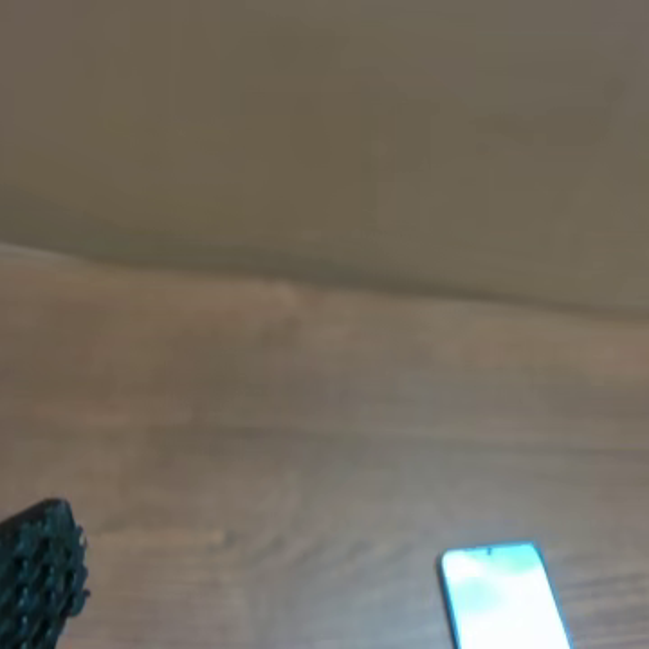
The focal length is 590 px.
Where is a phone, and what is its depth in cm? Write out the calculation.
Position in the image: (494, 577)
Endpoints: (447, 605), (554, 594)
Apparent size = sqrt((554 - 447)^2 + (605 - 594)^2) = 108 px
True size: about 7.5 cm
Depth = focal length * true size / apparent size = 590 * 7.5 / 108 = 41.0 cm
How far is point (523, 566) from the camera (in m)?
0.409
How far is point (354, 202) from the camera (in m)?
0.500
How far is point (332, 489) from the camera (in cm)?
44.4
